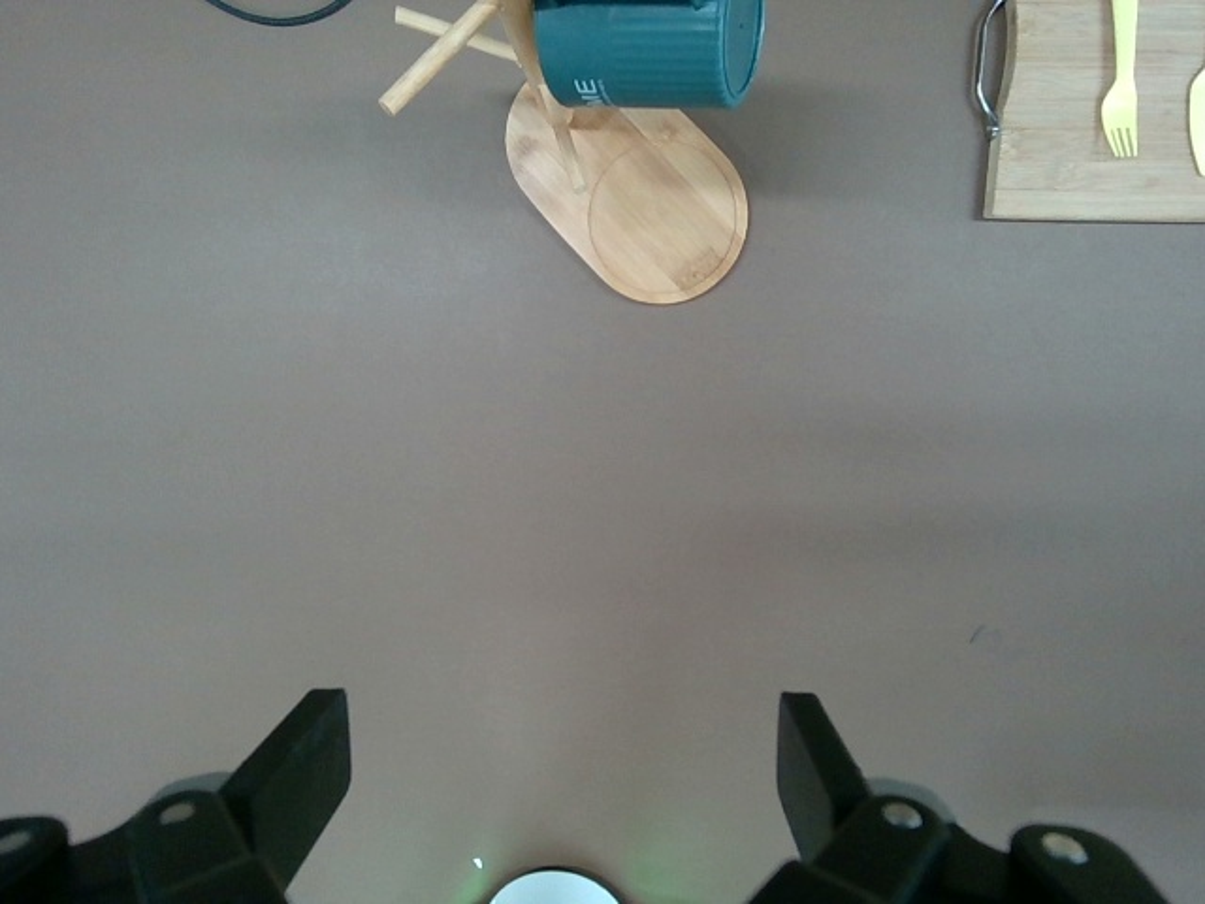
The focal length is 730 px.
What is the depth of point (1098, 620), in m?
0.647
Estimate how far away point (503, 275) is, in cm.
60.9
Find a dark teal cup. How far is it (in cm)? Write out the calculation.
Pixel: (609, 51)
Endpoints: (539, 53), (759, 53)
Size in the image = 759 - 539 = 220 px
Real size ≈ 11.4 cm
Depth = focal length × real size / size in the image = 730 × 11.4 / 220 = 37.8 cm
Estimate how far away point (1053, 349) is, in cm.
60.6
